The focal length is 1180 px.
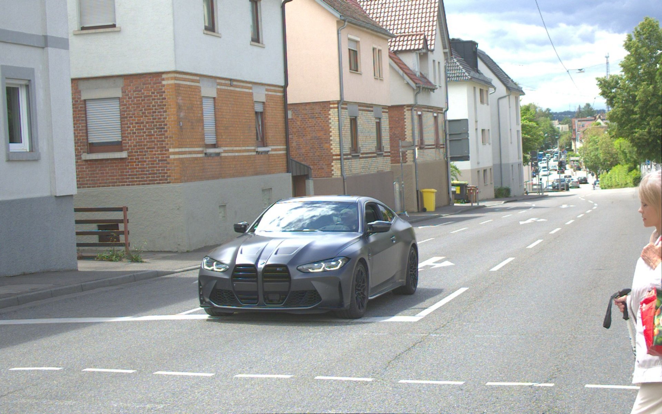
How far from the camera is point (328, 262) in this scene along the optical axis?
13.2 m

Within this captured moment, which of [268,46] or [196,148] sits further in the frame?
[268,46]

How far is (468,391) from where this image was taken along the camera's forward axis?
8760 mm

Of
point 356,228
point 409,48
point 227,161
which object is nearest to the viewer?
point 356,228

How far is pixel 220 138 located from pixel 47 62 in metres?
9.03

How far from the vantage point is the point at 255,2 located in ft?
109

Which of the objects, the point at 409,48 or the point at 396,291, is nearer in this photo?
the point at 396,291

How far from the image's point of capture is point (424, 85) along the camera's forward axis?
55.1 metres

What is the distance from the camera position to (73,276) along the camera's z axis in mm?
20628

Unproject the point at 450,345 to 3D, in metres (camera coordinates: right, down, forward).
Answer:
(1.18, 1.37, 11.37)

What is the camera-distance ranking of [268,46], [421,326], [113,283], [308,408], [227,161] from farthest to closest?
1. [268,46]
2. [227,161]
3. [113,283]
4. [421,326]
5. [308,408]

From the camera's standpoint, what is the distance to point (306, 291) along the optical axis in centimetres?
1306

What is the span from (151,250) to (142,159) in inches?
87.0

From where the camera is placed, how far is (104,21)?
28781 mm

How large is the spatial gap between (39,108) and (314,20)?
2240 centimetres

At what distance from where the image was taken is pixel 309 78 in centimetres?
4311

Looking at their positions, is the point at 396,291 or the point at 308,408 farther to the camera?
the point at 396,291

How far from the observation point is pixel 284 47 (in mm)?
35677

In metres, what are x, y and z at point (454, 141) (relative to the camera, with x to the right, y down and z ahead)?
(6.84, -3.32, 64.11)

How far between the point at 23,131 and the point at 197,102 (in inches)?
301

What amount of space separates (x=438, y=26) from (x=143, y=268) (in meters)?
38.8

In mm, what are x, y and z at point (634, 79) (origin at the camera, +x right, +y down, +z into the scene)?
(19538, -7780, 75398)

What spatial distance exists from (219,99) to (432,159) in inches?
1119
